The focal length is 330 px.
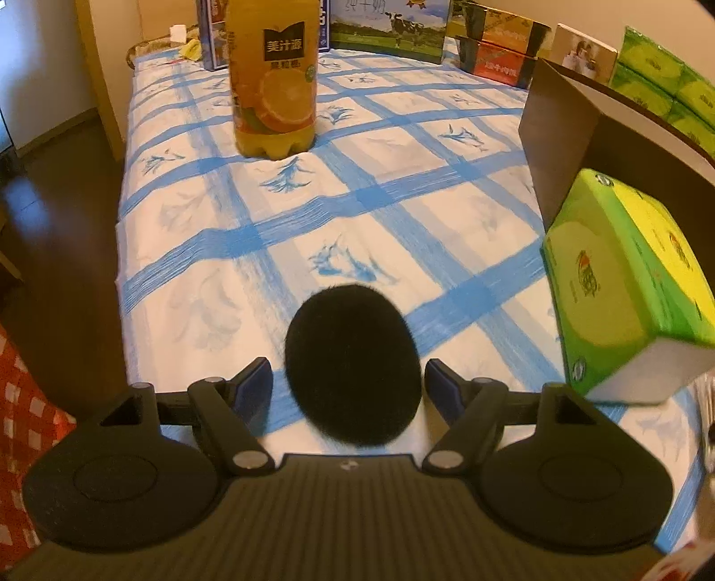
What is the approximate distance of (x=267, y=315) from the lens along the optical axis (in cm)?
18.5

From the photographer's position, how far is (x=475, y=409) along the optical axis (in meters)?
0.082

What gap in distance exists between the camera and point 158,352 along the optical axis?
166 mm

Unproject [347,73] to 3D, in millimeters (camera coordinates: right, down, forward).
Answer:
(-1, -360, 495)

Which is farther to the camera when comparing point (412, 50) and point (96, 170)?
point (96, 170)

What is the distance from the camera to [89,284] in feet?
2.755

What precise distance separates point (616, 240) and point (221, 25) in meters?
0.694

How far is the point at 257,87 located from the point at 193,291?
184 millimetres

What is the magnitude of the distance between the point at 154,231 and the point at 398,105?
1.121ft

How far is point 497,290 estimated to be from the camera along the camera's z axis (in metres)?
0.206

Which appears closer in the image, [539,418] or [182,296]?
[539,418]

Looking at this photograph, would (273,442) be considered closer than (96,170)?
Yes

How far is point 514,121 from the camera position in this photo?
0.411 m

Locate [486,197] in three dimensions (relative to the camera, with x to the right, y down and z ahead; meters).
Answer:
(0.123, -0.075, 0.272)

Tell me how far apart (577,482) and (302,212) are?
23.3 cm

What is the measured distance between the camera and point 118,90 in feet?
3.257

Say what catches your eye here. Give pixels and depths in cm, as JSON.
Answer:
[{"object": "green tissue pack", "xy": [634, 285], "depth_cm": 11.6}]

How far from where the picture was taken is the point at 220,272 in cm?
20.3
